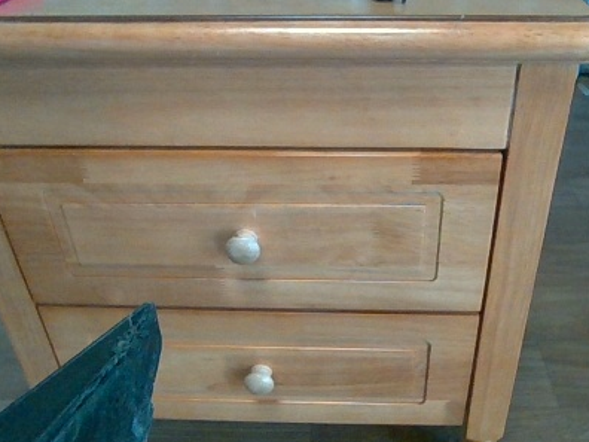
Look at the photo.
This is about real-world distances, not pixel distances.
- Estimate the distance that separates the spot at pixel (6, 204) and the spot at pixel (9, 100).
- They're about 0.089 m apart.
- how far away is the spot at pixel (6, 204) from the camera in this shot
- The camera is 0.463 m from the spot at pixel (6, 204).
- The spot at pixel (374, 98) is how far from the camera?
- Estimated at 0.381 m.
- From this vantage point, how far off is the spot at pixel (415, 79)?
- It's roughly 0.368 m from the lens.
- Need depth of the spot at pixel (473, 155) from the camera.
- The camera is 0.395 m from the spot at pixel (473, 155).
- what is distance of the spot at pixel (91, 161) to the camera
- Close to 0.433 m.
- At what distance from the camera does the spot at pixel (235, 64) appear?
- Its depth is about 0.379 m.
